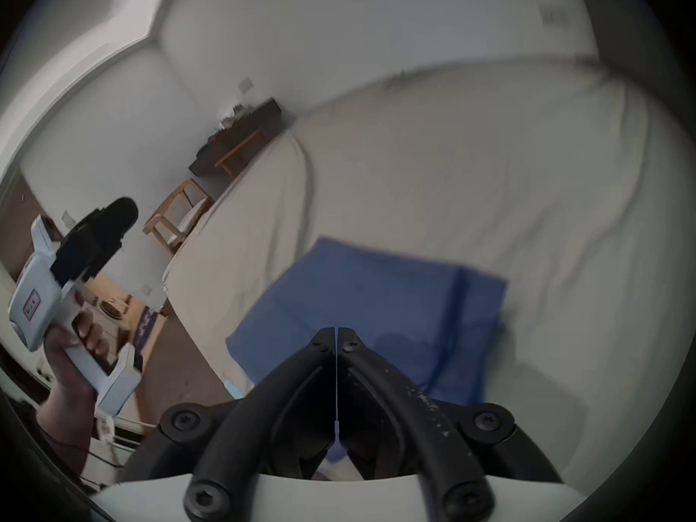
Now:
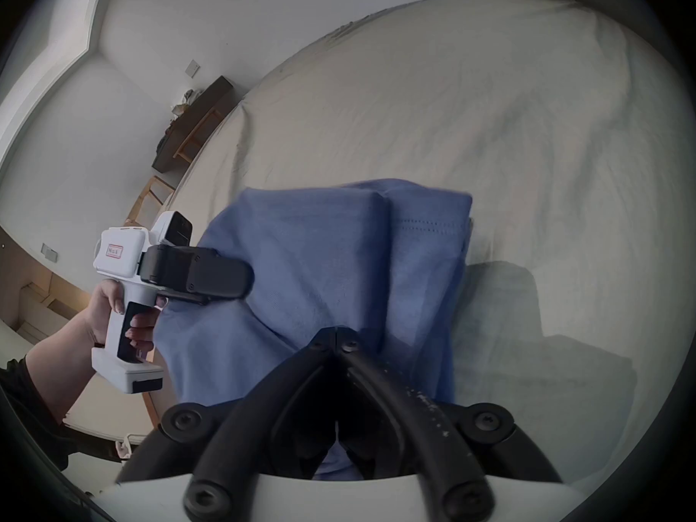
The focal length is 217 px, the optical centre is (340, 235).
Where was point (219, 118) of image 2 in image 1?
[265, 140]
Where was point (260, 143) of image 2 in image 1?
[327, 189]
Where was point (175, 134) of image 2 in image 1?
[219, 144]
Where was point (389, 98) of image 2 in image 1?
[456, 184]
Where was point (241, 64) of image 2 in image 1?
[293, 90]
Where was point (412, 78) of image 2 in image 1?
[475, 165]
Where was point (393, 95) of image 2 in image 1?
[459, 181]
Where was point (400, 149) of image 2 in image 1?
[467, 239]
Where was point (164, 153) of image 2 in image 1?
[204, 159]
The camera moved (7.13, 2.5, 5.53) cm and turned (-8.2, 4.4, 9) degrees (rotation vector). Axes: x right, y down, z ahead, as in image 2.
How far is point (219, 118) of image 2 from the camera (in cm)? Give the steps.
In image 1: (265, 140)
Lens distortion: too large to triangulate
Depth by eye ≈ 120.2 cm
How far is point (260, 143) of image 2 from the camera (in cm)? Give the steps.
In image 1: (327, 189)
Lens distortion: too large to triangulate
Depth by eye ≈ 37.6 cm
